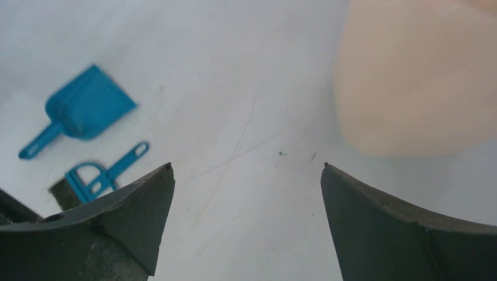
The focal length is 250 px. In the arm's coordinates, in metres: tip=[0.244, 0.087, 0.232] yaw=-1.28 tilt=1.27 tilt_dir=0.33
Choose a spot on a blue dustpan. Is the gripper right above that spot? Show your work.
Blue dustpan: at (87, 105)
Where the gripper would land: (264, 210)
Gap right in the image ≈ -0.308 m
Gap up in the image ≈ 0.179 m
Image right, in the arm's axes = (cos(yaw), sin(yaw)) = (cos(-1.28), sin(-1.28)) = (0.287, -0.958)
Image up, in the arm's axes = (-sin(yaw), cos(yaw)) = (0.958, 0.287)
Move = gap right · image right + gap up · image up = -0.308 · (0.287, -0.958) + 0.179 · (0.958, 0.287) = (0.083, 0.346) m
Target = tip + move = (0.244, 0.087) + (0.083, 0.346) = (0.327, 0.433) m
Distance to move = √(0.083² + 0.346²) = 0.356 m
Lined up (within 0.02 m)? 0.356 ≥ 0.02, so no
